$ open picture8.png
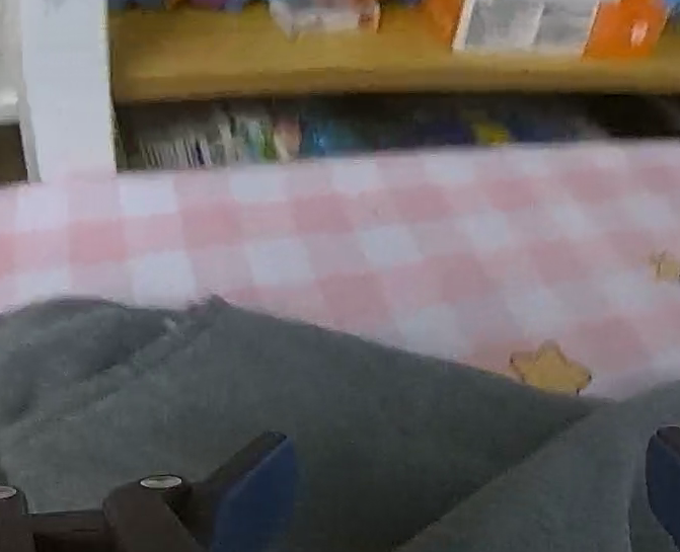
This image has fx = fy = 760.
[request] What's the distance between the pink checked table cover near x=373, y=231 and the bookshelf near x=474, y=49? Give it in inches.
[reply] The distance is about 5.2 inches.
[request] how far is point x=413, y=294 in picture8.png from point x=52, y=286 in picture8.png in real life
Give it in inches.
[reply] Roughly 6.0 inches in a straight line.
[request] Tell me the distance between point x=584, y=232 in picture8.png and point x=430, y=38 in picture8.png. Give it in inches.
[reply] Looks like 5.5 inches.
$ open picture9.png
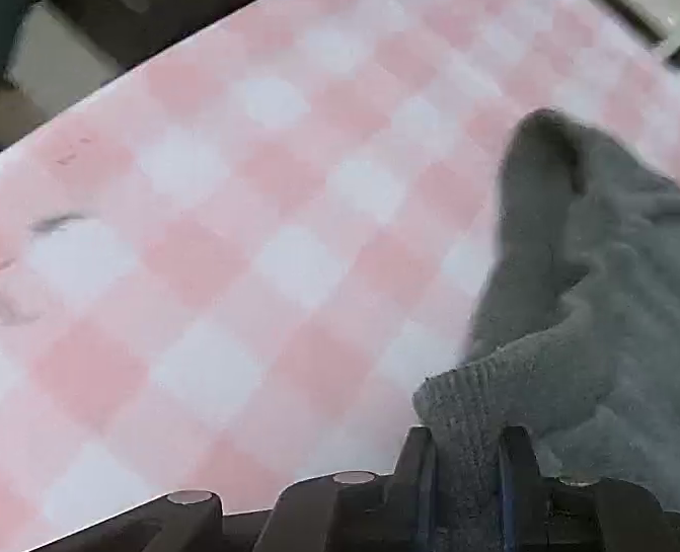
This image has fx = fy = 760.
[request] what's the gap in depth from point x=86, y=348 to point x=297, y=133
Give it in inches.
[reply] I'd say 3.0 inches.
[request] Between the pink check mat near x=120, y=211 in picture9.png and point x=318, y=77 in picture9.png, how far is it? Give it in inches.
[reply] roughly 4.3 inches
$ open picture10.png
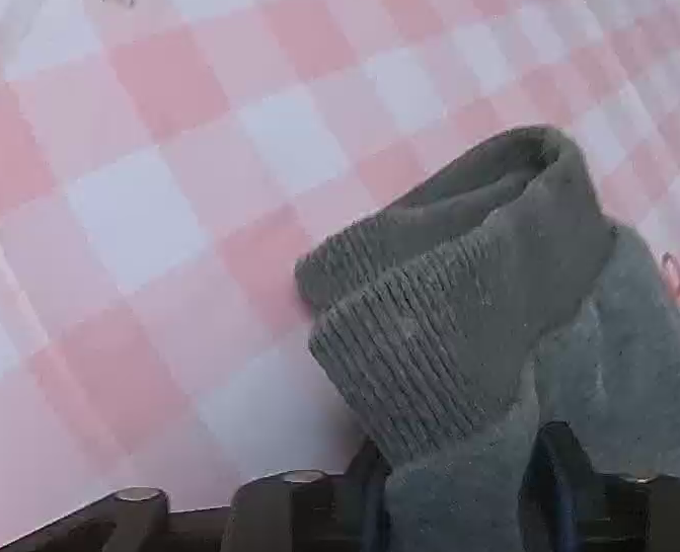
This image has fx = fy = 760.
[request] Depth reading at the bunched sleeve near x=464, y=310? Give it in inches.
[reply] Approximately 5.1 inches.
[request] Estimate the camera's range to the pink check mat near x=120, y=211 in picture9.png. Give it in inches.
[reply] Depth: 9.0 inches.
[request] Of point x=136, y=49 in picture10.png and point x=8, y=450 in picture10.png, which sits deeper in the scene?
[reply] Point x=136, y=49 in picture10.png is the more distant one.
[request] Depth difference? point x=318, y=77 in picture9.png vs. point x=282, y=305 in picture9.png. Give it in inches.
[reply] About 2.4 inches further away.
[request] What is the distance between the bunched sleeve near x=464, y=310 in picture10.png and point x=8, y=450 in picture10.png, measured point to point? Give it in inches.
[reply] That's roughly 3.4 inches.
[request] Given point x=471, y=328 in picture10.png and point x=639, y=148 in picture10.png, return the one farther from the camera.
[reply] Point x=639, y=148 in picture10.png is the more distant one.
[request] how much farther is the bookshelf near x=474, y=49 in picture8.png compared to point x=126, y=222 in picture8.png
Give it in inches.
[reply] Around 2.8 inches, I think.
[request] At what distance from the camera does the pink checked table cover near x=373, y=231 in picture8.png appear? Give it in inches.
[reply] I'd estimate 13.6 inches.
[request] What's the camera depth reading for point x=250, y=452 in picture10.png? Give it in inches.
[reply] That's 6.1 inches.
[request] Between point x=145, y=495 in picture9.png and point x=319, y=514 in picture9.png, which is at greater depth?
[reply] I'd go with point x=145, y=495 in picture9.png.
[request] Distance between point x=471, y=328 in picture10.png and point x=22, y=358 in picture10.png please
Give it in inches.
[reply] ~3.2 inches
